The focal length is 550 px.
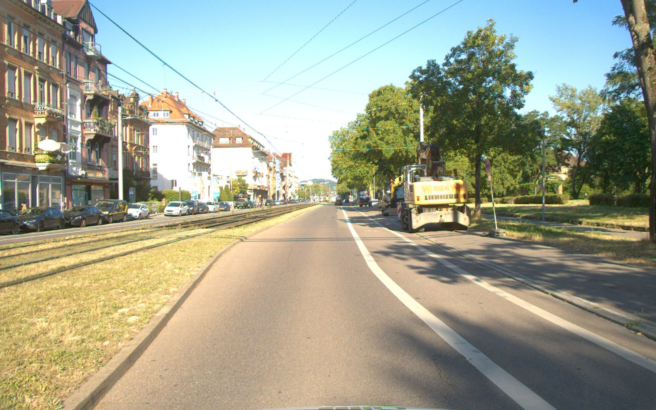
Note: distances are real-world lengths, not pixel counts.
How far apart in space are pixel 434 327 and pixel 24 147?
42.1 m

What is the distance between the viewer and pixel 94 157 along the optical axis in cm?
5284

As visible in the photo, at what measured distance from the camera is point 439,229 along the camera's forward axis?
90.3ft

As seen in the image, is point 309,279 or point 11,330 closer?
point 11,330

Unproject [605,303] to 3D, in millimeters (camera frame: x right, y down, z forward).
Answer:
(4174, 1485, 8463)

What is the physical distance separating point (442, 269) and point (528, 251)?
426 cm

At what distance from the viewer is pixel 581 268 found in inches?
481

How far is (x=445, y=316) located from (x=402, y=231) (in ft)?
68.7

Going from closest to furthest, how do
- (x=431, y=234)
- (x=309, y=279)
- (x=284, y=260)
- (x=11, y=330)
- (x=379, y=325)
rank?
1. (x=11, y=330)
2. (x=379, y=325)
3. (x=309, y=279)
4. (x=284, y=260)
5. (x=431, y=234)

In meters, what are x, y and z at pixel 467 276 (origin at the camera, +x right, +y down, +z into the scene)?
(2.88, 1.54, 11.82)

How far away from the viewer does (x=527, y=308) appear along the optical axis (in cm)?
821

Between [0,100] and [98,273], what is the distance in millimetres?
33988

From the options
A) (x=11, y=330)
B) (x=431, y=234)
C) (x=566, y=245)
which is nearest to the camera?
(x=11, y=330)

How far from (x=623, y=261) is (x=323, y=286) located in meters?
7.24

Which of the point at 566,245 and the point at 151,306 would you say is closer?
the point at 151,306

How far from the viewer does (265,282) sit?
34.9ft

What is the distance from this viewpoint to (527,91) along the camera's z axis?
32.7m

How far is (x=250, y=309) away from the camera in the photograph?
797cm

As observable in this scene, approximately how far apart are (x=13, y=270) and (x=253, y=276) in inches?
200

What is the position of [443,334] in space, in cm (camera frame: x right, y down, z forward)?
(131, 151, 656)

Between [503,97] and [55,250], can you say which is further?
[503,97]

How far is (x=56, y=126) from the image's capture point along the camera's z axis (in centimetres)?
4452

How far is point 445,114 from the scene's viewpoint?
31.1 meters
